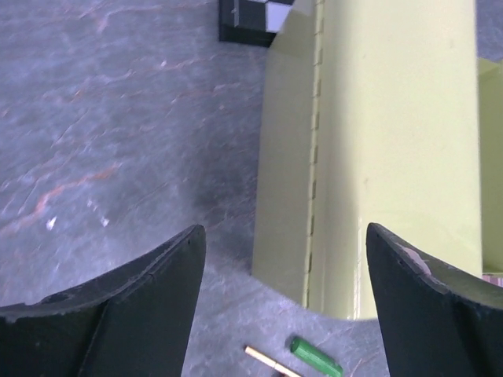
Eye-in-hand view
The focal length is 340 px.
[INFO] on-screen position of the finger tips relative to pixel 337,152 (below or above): below
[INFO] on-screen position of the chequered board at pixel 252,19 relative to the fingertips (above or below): above
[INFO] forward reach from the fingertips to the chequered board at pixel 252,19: 12 in
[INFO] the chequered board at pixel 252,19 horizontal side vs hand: left
